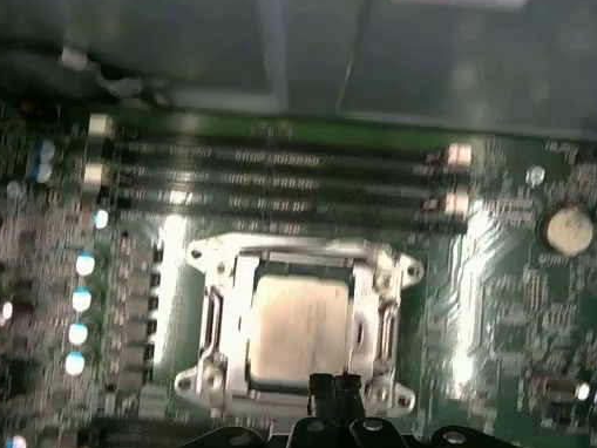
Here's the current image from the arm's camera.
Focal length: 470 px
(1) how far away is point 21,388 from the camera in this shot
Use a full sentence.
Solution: Point 21,388 appears at a camera distance of 0.199 m.
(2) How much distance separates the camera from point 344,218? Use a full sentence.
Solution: Point 344,218 has a depth from the camera of 0.202 m.
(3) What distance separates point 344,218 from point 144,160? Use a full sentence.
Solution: The distance of point 344,218 from point 144,160 is about 0.090 m.
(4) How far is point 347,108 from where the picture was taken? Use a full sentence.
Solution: The image puts point 347,108 at a depth of 0.194 m.
